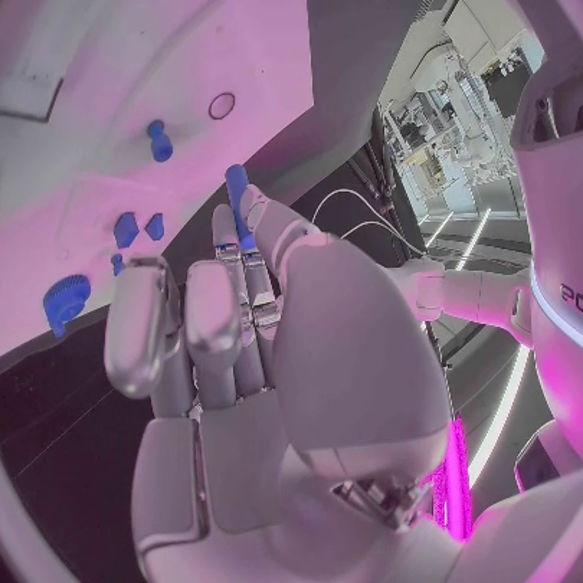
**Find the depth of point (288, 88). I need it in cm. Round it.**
14 centimetres

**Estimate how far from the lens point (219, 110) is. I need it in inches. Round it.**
5 inches

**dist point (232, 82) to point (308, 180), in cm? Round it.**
43 centimetres

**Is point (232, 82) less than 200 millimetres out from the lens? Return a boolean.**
true

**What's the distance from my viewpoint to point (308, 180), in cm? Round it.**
50 centimetres

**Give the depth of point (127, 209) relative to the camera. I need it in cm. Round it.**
13 centimetres

